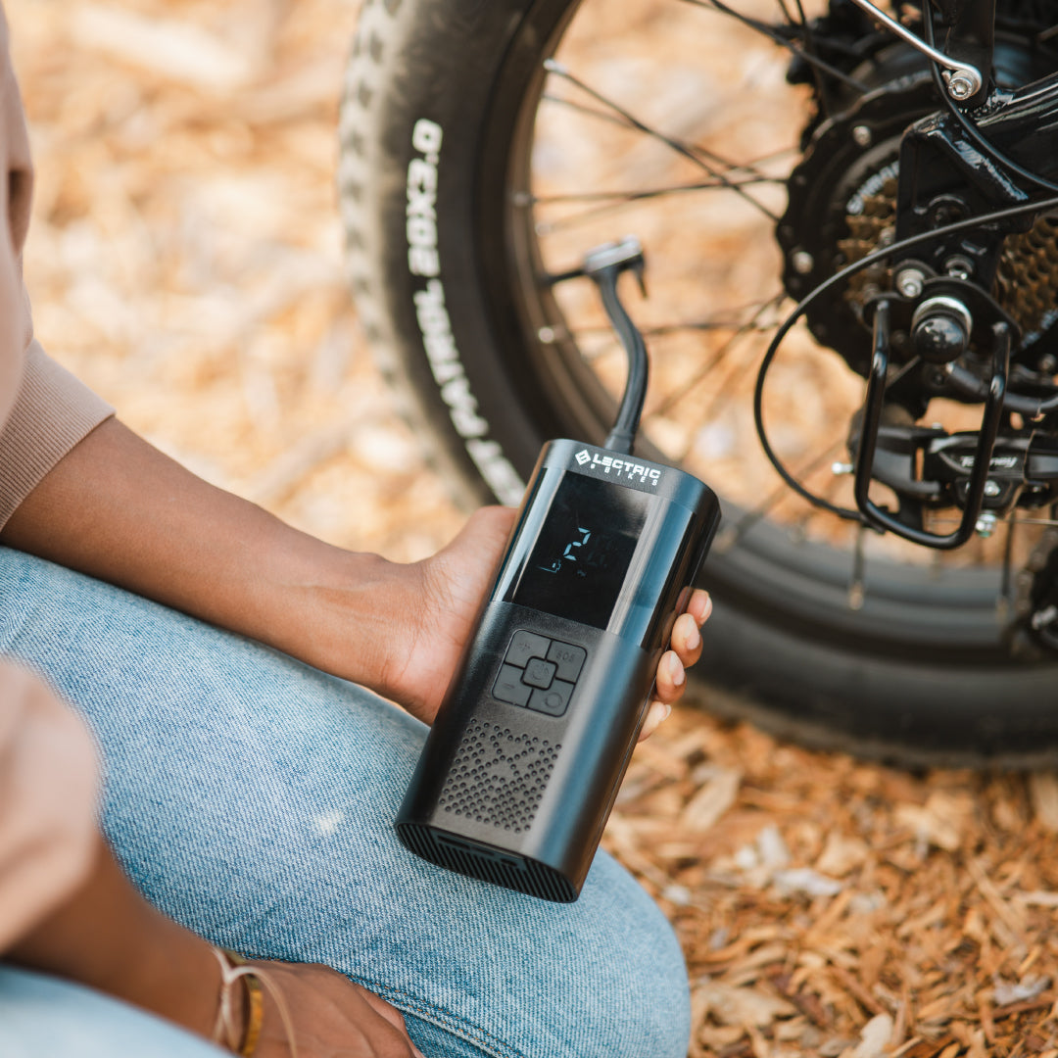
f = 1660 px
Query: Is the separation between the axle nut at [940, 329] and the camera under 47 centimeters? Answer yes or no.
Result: No.
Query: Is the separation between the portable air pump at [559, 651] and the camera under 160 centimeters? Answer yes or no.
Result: Yes.
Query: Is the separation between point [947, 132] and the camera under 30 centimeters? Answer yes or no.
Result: No.
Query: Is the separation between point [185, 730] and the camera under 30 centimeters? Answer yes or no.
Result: No.
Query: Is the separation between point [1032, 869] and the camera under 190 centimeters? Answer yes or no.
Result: Yes.
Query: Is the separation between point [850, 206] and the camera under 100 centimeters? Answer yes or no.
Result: Yes.
